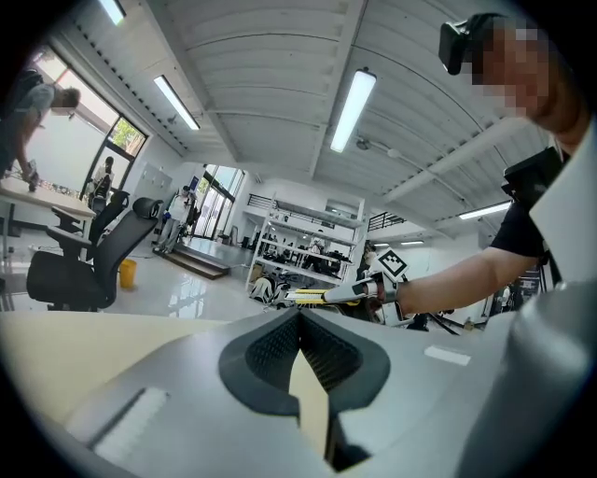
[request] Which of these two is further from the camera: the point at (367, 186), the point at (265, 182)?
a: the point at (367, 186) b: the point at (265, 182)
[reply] b
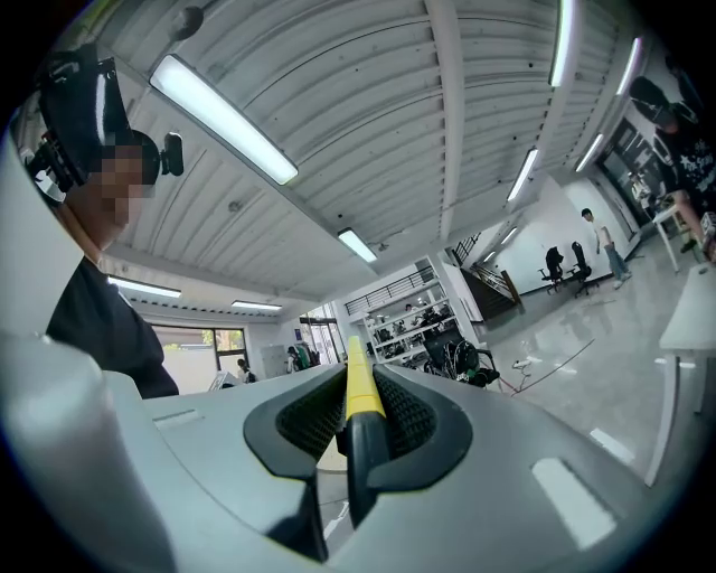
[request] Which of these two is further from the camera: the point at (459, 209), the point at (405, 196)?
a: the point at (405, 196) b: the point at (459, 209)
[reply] b
